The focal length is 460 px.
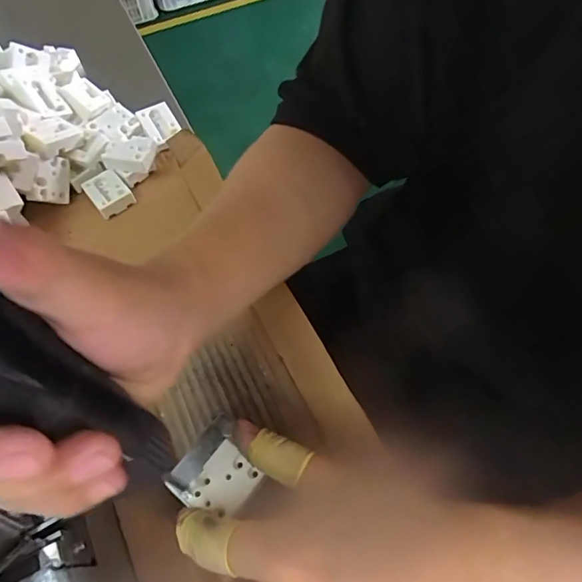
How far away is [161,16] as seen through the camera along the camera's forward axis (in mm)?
1931

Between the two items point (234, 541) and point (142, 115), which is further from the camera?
point (142, 115)

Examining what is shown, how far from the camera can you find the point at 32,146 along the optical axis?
0.35 metres

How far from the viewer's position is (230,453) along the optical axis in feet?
0.79

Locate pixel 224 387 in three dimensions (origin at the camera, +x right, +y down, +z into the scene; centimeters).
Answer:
(-4.2, 6.1, 29.3)

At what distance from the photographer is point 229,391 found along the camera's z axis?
29.3cm

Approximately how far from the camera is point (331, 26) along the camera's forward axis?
0.31 metres

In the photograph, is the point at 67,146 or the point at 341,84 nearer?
the point at 341,84

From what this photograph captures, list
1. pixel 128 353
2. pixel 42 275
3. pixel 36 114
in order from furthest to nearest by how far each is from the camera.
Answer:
pixel 36 114 → pixel 128 353 → pixel 42 275

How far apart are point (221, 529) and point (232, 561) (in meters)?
0.01

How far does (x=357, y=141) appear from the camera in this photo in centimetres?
31.4

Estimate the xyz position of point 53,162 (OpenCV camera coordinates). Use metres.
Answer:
(-0.185, -0.100, 0.358)

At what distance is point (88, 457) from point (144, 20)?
2.23 metres

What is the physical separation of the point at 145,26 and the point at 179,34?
7.38 inches

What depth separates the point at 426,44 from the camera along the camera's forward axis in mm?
247

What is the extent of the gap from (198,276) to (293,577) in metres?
0.13

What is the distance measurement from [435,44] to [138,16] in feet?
6.74

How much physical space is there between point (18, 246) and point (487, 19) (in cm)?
24.0

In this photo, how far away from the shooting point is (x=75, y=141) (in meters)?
0.37

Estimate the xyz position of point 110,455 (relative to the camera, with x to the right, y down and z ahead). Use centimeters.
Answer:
(-5.4, 4.9, 13.7)

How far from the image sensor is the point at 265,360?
0.30 meters

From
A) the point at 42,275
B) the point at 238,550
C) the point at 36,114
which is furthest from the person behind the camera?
the point at 36,114
